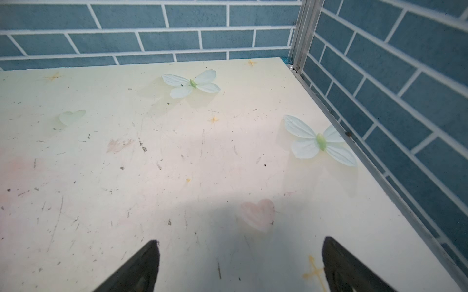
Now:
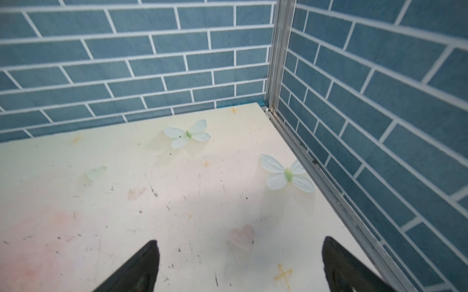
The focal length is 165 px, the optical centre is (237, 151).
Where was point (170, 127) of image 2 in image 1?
[171, 74]
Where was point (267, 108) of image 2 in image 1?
[291, 66]
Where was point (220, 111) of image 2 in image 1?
[234, 62]
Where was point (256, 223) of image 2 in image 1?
[277, 198]
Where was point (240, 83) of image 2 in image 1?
[261, 29]
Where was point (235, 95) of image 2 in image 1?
[253, 47]
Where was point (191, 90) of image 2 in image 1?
[199, 30]
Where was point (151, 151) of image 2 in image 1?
[145, 99]
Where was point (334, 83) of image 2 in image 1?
[407, 13]
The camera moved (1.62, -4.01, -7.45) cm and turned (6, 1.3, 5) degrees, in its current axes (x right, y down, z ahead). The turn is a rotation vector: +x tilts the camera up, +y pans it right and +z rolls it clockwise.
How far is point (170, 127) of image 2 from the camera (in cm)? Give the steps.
In image 1: (171, 74)
Lens distortion: small, but non-square pixels can throw off triangulation
Estimated depth ≈ 41.4 cm
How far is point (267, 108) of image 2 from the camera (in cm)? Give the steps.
In image 1: (291, 66)
Lens distortion: small, but non-square pixels can throw off triangulation
Estimated depth ≈ 49.6 cm
